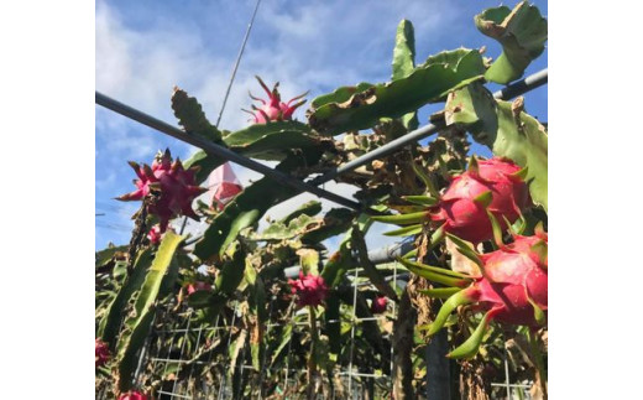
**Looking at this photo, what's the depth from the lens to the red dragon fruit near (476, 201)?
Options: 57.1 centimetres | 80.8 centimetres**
80.8 centimetres

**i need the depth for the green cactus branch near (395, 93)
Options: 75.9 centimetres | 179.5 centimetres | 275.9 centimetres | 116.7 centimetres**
116.7 centimetres

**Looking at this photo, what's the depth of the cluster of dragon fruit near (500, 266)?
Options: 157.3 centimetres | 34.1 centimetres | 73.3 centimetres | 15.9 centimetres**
73.3 centimetres

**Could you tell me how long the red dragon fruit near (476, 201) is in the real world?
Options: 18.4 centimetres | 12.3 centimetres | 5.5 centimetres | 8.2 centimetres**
18.4 centimetres

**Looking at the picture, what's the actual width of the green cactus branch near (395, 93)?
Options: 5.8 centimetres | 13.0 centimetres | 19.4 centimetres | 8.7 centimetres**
5.8 centimetres

